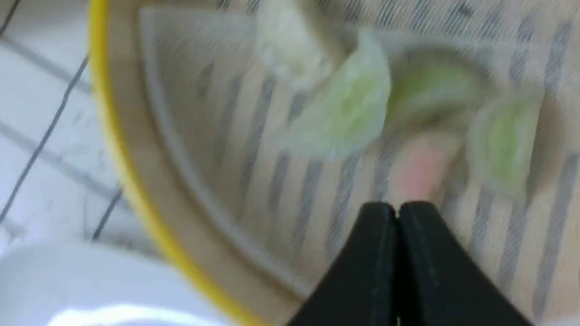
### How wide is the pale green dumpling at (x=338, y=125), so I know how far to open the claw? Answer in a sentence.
The span of the pale green dumpling at (x=338, y=125) from edge to edge is 28 mm.

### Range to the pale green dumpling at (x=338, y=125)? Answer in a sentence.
The z-distance from the camera to the pale green dumpling at (x=338, y=125) is 237 mm.

